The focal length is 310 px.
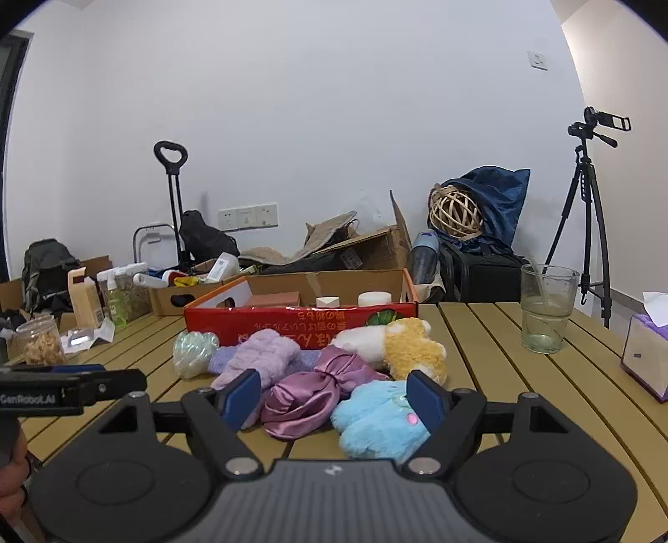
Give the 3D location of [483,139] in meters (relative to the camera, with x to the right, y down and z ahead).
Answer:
(0.567, -0.620, 0.974)

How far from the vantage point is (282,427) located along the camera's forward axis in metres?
0.246

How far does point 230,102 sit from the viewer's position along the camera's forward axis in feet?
3.479

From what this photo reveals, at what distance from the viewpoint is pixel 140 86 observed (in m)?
1.059

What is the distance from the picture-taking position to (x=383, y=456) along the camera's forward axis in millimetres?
197

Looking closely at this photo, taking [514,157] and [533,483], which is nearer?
[533,483]

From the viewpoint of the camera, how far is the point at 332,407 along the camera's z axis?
25.2 centimetres

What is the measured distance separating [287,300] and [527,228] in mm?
1013

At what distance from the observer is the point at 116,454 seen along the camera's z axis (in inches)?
1.96

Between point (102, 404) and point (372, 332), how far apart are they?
34.7 centimetres

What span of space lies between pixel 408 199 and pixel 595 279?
912 millimetres

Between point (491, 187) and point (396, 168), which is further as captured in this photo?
point (396, 168)

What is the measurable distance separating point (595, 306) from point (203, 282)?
1.538 m

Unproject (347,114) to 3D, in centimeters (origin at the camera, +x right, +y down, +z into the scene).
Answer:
(4.6, -71.1, 102.8)

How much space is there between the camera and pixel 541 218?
101.3 centimetres

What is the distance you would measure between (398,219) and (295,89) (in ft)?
2.371

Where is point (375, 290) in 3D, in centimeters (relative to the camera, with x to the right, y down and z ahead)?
(7.7, -2.1, 59.8)

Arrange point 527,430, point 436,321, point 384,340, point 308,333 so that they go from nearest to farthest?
point 527,430 < point 384,340 < point 308,333 < point 436,321

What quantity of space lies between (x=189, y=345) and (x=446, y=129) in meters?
1.123

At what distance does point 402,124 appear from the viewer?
101.0 centimetres

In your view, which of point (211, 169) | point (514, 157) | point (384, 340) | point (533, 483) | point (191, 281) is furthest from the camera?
point (211, 169)

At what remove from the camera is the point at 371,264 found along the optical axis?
2.553 feet

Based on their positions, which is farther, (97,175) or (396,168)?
(97,175)
